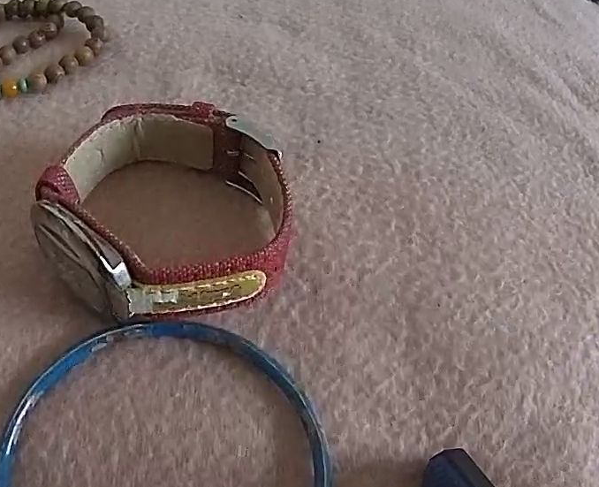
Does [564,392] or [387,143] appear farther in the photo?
[387,143]

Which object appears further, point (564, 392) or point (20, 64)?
point (20, 64)

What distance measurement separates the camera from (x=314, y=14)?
0.678 ft

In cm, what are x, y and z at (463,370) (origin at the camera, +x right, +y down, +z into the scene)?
(4.0, 2.9, 12.3)

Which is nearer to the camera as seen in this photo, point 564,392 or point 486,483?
point 486,483

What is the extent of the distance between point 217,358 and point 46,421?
0.130 ft

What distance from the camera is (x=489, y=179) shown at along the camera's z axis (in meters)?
0.163

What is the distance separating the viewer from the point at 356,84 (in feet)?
0.591

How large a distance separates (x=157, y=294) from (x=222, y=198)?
1.67 inches

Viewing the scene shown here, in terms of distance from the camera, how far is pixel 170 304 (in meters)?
0.108

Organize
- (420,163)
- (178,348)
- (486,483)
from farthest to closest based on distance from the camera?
(420,163) → (178,348) → (486,483)

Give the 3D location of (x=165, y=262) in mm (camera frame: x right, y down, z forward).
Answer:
(-32, 4, 127)

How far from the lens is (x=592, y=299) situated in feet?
0.469

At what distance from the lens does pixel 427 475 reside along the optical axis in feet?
0.341

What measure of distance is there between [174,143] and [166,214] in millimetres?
19

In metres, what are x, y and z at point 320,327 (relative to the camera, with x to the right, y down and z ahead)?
(0.005, 0.019, 0.124)

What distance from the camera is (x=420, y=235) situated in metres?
0.144

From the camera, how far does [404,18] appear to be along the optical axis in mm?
217

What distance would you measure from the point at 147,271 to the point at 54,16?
0.136 meters

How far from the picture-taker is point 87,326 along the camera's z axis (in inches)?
4.49

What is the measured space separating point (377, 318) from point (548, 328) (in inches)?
1.95

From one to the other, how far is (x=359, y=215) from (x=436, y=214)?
0.92 inches

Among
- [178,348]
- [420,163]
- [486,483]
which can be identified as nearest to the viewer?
[486,483]
